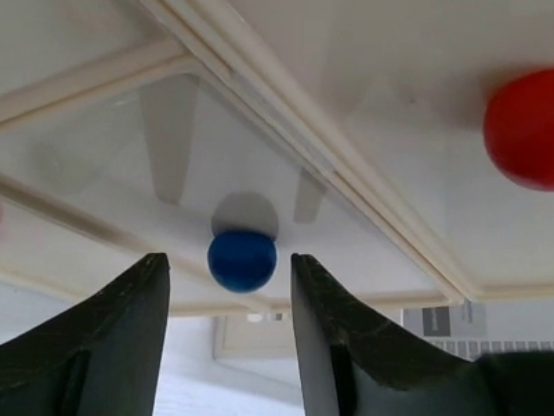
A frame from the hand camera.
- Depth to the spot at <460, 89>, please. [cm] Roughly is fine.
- 8 cm
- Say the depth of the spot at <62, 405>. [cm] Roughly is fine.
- 6 cm
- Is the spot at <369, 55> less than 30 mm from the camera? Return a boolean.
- false
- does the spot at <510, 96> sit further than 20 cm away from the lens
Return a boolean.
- false
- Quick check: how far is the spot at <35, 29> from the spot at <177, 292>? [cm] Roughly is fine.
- 15 cm
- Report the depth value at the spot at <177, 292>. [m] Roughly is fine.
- 0.22 m
